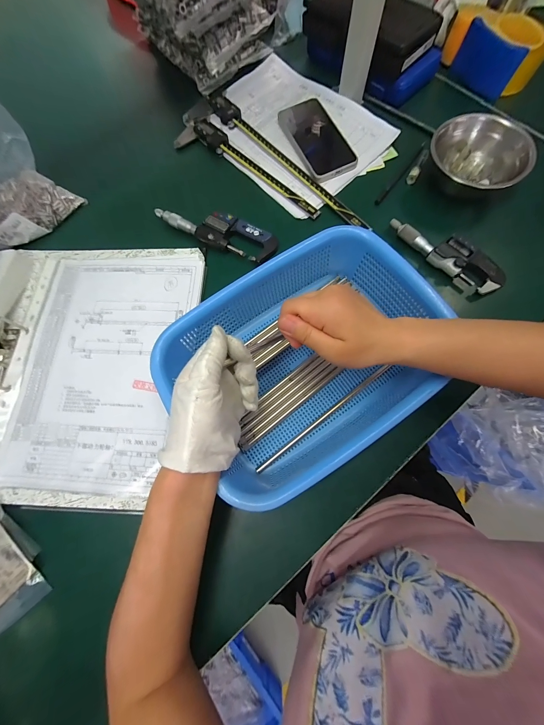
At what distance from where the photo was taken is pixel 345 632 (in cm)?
20.9

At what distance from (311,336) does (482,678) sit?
232mm

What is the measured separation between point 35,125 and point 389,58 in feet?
2.849

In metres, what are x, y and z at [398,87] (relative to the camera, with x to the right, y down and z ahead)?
(0.194, -0.423, 0.406)

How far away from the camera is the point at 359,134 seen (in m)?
0.405

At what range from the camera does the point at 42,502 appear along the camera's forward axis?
0.299m

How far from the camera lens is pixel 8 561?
27.5 cm

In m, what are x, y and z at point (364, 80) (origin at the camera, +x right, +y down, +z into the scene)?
(0.142, -0.434, 0.404)

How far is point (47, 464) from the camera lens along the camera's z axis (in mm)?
307

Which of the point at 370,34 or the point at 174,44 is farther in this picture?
the point at 174,44

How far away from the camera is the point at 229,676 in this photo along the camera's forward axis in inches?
28.91

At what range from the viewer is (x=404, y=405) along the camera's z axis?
25.3 centimetres

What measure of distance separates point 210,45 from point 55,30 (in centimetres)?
56.5

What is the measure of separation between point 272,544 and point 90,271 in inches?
17.38

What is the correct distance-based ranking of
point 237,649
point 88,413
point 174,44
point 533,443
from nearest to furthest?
point 88,413 → point 174,44 → point 533,443 → point 237,649

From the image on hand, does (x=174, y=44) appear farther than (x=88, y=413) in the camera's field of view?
Yes

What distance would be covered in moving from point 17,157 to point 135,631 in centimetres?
54.5

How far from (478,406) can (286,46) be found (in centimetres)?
81.9

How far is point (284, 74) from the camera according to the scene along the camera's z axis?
1.493 feet

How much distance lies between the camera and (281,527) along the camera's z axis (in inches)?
13.09

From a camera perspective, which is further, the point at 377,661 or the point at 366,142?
the point at 366,142

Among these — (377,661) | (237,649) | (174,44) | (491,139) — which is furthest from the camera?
(237,649)

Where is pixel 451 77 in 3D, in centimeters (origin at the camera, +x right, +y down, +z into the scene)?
(30.0, -47.4, 43.9)
